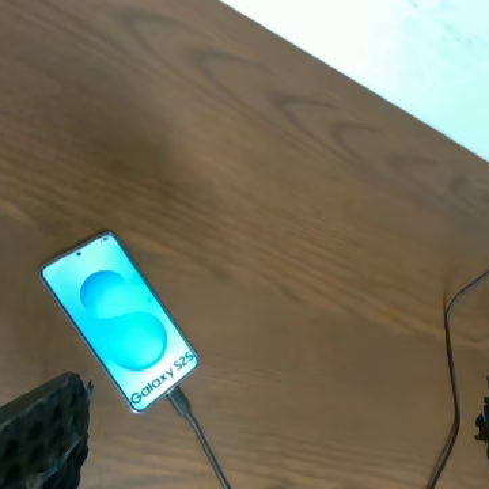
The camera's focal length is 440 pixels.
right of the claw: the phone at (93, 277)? no
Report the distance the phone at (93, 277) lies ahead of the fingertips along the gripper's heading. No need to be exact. 25 cm
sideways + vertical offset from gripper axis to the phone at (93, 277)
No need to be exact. 16 cm to the left and 12 cm down
